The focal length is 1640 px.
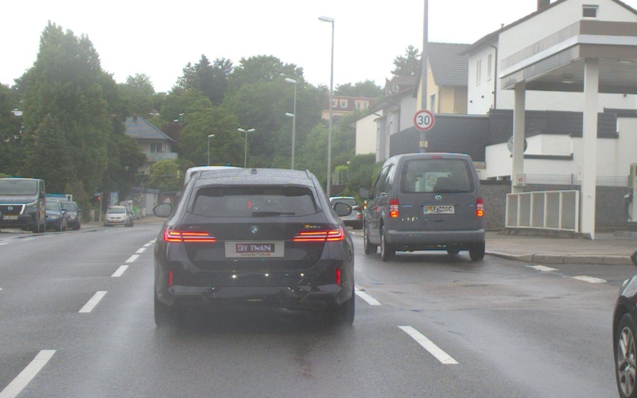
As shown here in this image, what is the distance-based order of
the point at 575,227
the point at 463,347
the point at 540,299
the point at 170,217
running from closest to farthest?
the point at 463,347
the point at 170,217
the point at 540,299
the point at 575,227

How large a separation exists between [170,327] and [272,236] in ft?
3.92

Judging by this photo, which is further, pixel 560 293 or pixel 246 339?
pixel 560 293

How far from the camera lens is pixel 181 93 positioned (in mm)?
14339

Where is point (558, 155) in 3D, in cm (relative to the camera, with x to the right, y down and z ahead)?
(845, -150, 5784)

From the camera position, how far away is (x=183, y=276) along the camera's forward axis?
14.4m

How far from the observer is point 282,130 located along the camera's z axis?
47.0ft

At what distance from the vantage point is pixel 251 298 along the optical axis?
14.3 m

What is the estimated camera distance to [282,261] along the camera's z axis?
14329mm

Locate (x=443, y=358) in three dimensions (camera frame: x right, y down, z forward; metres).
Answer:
(1.00, 1.27, 13.22)

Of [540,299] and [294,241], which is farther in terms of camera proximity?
[540,299]

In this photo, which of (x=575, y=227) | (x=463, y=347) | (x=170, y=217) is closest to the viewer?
(x=463, y=347)

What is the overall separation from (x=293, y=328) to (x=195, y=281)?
37.3 inches

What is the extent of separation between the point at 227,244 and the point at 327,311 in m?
1.05

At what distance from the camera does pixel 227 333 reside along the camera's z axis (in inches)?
567

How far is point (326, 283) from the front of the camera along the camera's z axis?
14.3 m

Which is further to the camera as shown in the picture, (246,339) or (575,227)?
(575,227)

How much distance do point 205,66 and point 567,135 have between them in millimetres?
46129

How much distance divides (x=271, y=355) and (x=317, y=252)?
0.98m

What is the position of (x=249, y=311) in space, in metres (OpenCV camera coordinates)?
(-0.60, 0.97, 14.38)

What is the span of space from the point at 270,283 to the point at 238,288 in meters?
0.29

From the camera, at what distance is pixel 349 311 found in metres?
14.3

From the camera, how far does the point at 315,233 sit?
14.5 meters
